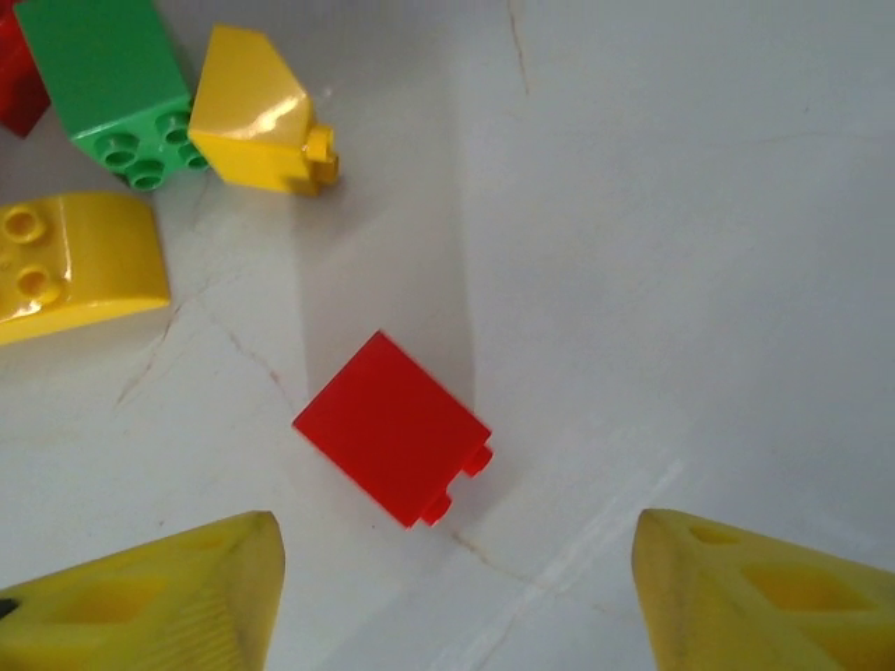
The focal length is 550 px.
Question: Would the red lego at (392, 445) make it through a 0.068m-wide passage? (yes/no)
Answer: yes

Question: Depth to the green lego at (119, 84), please.
Answer: about 0.137m

Question: Need depth of the yellow wedge at (259, 112) from the camera.
Answer: about 0.140m

Question: Determine whether the table at (699, 210) or the curved yellow lego at (70, 266) is closer to the camera.
Answer: the curved yellow lego

Question: Find the distance between the red lego at (392, 445) and the camera.
Answer: about 0.135m

